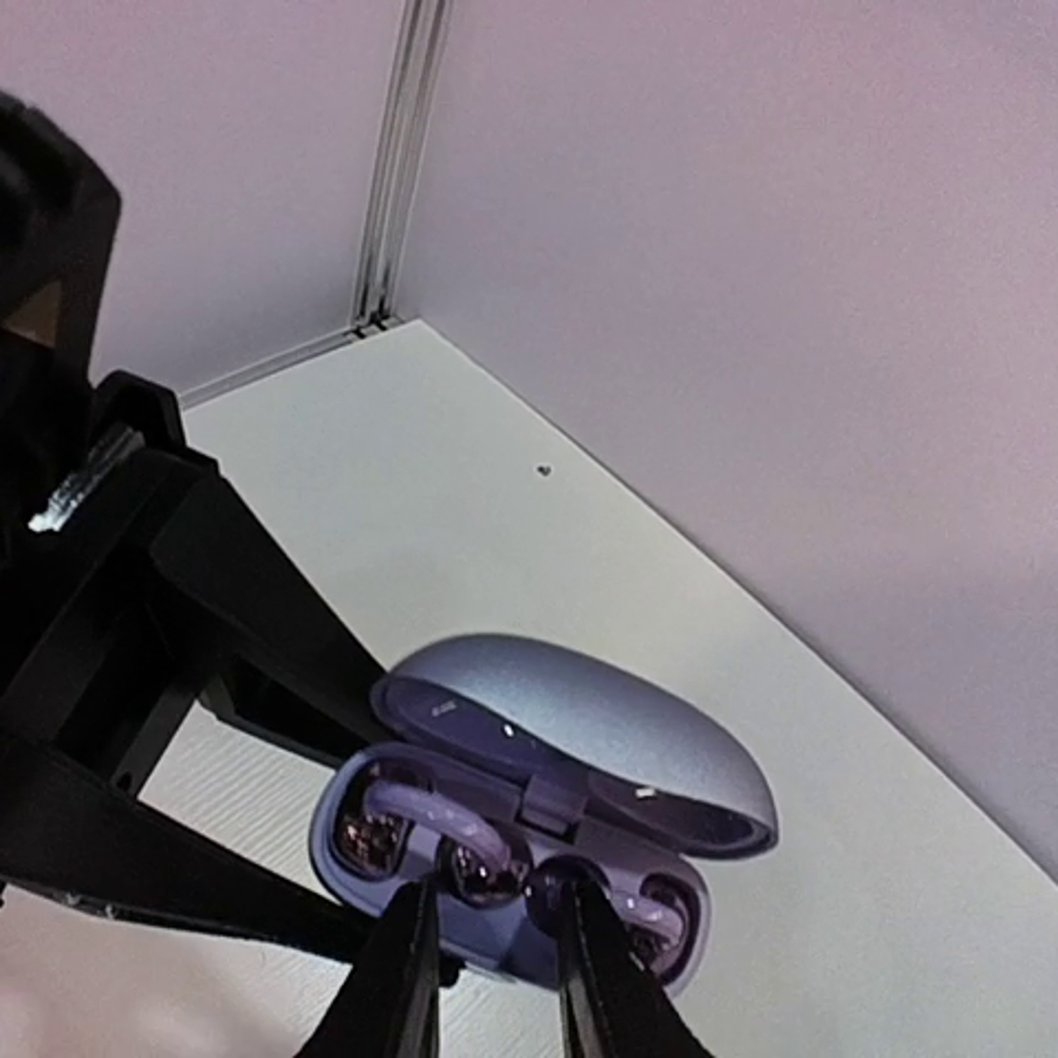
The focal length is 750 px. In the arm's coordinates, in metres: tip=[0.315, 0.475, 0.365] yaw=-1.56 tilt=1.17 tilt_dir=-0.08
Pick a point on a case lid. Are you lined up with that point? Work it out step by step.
Case lid: at (516, 706)
Where the gripper would land if lowered straight down: (495, 915)
Offset right in the picture ≈ -0.001 m
Offset up in the picture ≈ 0.023 m
Picture right, in the arm's axes = (cos(yaw), sin(yaw)) = (cos(-1.56), sin(-1.56)) = (0.011, -1.000)
Picture up, in the arm's axes = (-sin(yaw), cos(yaw)) = (1.000, 0.011)
Move = offset right · picture right + offset up · picture up = -0.001 · (0.011, -1.000) + 0.023 · (1.000, 0.011) = (0.023, 0.001) m
New position = tip + move = (0.315, 0.475) + (0.023, 0.001) = (0.338, 0.476) m
Length of the move = √(0.023² + 0.001²) = 0.023 m
Lined up (within 0.02 m)? 0.023 ≥ 0.02, so no
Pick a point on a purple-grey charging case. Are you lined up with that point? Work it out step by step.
Purple-grey charging case: at (589, 765)
Where the gripper would land if lowered straight down: (495, 915)
Offset right in the picture ≈ 0.009 m
Offset up in the picture ≈ 0.016 m
Picture right, in the arm's axes = (cos(yaw), sin(yaw)) = (cos(-1.56), sin(-1.56)) = (0.011, -1.000)
Picture up, in the arm's axes = (-sin(yaw), cos(yaw)) = (1.000, 0.011)
Move = offset right · picture right + offset up · picture up = 0.009 · (0.011, -1.000) + 0.016 · (1.000, 0.011) = (0.016, -0.009) m
New position = tip + move = (0.315, 0.475) + (0.016, -0.009) = (0.331, 0.466) m
Length of the move = √(0.016² + (-0.009)²) = 0.018 m
Lined up (within 0.02 m)? 0.018 < 0.02, so yes
